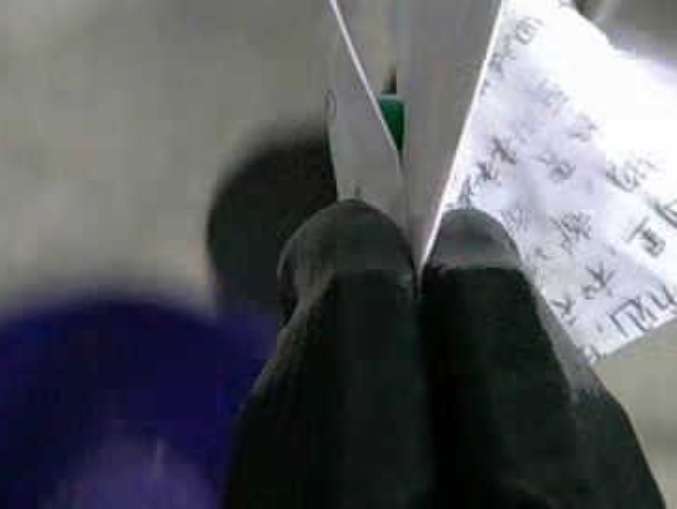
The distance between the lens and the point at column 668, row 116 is 10.6 cm.
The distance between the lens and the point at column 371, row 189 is 10.2 cm.
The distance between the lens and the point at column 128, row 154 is 82.4 cm.
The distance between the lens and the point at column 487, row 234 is 8.7 cm.
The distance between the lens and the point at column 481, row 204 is 11.6 cm.
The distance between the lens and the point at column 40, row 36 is 85.4 cm.
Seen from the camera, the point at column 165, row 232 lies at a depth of 80.4 cm.
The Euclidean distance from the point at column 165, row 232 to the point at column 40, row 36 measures 28.4 cm.
